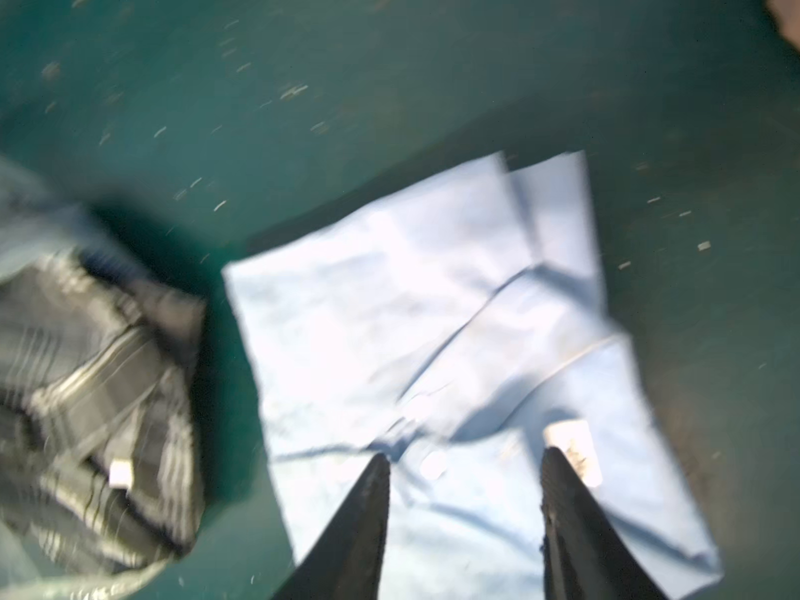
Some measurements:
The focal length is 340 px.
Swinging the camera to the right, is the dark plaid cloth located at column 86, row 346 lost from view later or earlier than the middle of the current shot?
earlier
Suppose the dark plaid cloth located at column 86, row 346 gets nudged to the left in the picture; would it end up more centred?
no
